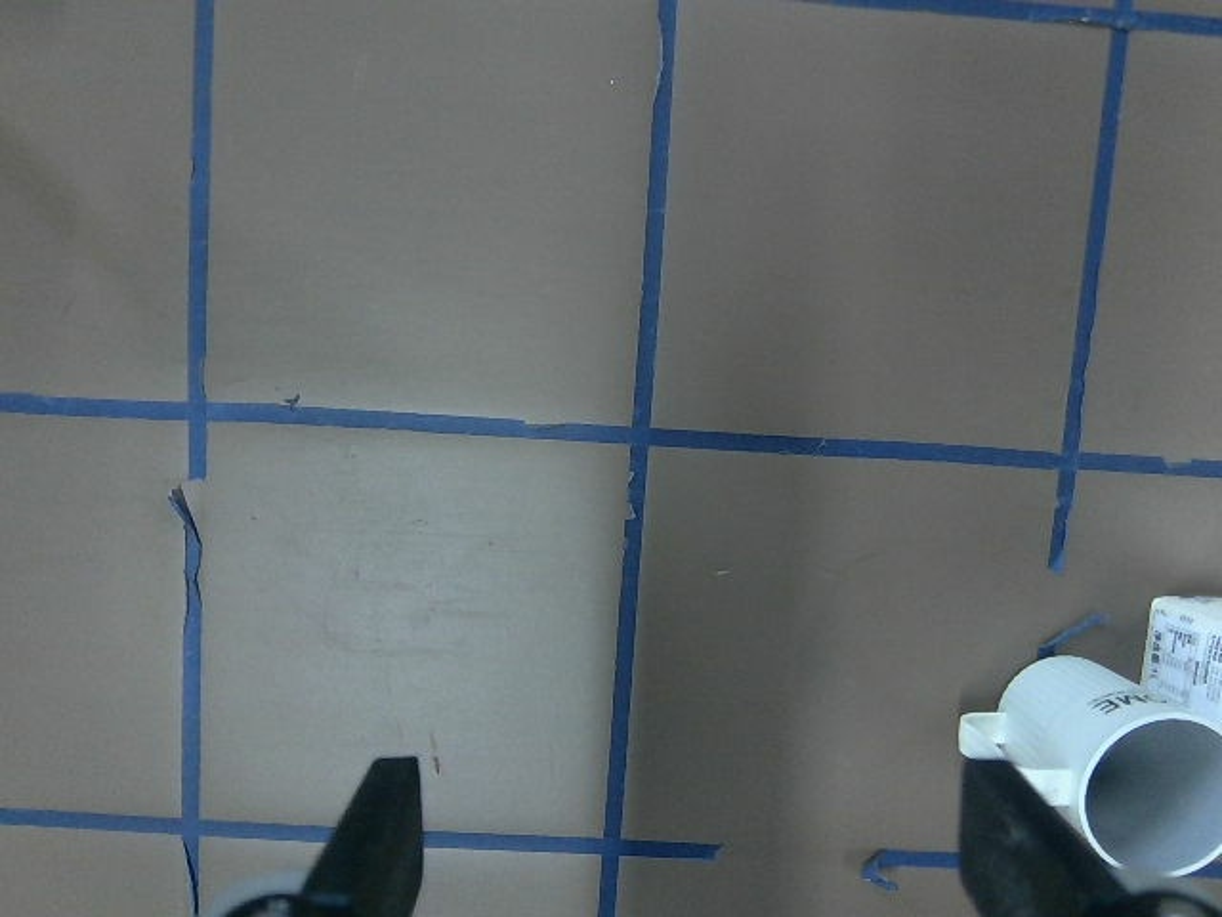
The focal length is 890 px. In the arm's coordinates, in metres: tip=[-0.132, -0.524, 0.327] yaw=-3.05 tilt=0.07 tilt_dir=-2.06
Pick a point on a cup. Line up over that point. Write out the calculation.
Cup: pixel (1165, 749)
Where the gripper would land: (622, 531)
Gap right in the picture ≈ 0.279 m
Gap up in the picture ≈ -0.116 m
Picture right, in the arm's axes = (cos(yaw), sin(yaw)) = (cos(-3.05), sin(-3.05)) = (-0.996, -0.091)
Picture up, in the arm's axes = (-sin(yaw), cos(yaw)) = (0.091, -0.996)
Move = gap right * picture right + gap up * picture up = 0.279 * (-0.996, -0.091) + (-0.116) * (0.091, -0.996) = (-0.288, 0.090) m
Goal = tip + move = (-0.132, -0.524) + (-0.288, 0.090) = (-0.420, -0.434) m
Length of the move = sqrt((-0.288)^2 + 0.090^2) = 0.302 m
Lined up already (within 0.02 m)? 0.302 >= 0.02, so no
